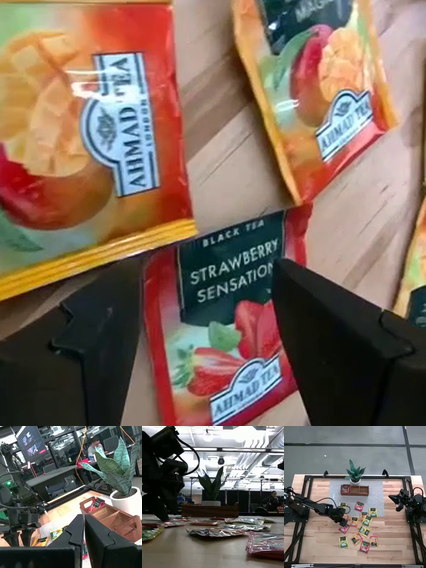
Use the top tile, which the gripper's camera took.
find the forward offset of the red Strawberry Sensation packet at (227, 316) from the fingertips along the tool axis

The red Strawberry Sensation packet at (227, 316) is 1 centimetre ahead.

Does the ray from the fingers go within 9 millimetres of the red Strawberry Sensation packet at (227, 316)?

no

